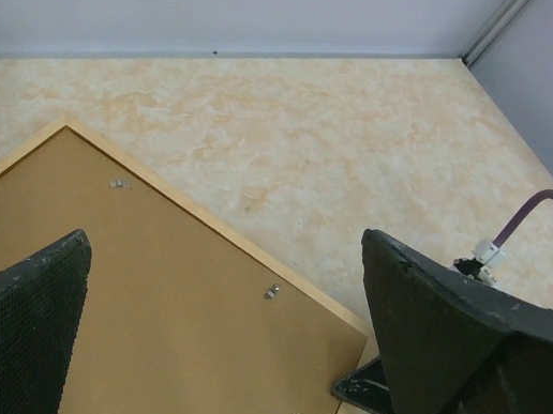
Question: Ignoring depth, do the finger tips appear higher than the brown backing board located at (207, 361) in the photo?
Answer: yes

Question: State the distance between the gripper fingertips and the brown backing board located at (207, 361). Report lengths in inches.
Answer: 13

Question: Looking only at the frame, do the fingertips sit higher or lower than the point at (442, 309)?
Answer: higher

